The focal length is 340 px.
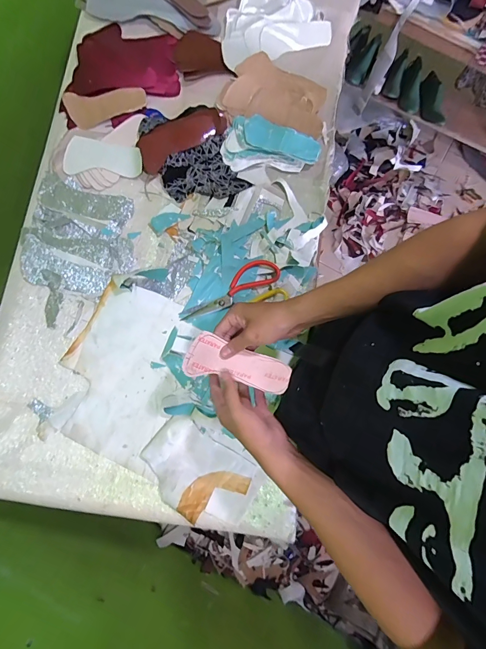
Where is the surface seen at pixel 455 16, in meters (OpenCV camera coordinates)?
(0.591, -0.854, 0.940)

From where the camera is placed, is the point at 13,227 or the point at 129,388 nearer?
the point at 129,388

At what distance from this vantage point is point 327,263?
1513 millimetres

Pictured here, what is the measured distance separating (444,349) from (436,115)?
1.461m

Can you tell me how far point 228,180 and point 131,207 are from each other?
0.209 metres

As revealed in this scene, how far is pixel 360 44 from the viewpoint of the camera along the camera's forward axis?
1.344 m

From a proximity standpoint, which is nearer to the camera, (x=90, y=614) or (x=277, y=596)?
(x=90, y=614)

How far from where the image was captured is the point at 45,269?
2.151 feet

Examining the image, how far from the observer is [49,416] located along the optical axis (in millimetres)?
625

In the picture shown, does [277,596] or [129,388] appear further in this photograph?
[277,596]

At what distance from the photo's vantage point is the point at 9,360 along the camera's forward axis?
2.093 feet

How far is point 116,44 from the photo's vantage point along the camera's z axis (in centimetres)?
72.7

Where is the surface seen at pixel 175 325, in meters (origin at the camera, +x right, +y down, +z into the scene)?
(-0.133, 0.002, 0.664)

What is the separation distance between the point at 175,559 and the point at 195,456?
2.272 ft

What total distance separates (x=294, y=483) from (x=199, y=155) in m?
0.642

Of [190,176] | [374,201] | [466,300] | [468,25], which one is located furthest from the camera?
[374,201]

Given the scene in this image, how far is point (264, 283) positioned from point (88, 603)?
79.7cm

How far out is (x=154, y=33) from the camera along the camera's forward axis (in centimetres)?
75.2

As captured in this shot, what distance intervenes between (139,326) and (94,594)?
25.39 inches

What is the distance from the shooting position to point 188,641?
2.663 ft

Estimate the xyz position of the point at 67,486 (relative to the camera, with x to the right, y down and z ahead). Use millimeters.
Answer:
(-310, 286, 598)

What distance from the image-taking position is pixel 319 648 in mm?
1055

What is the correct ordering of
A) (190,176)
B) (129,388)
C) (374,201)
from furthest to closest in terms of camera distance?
(374,201) → (190,176) → (129,388)
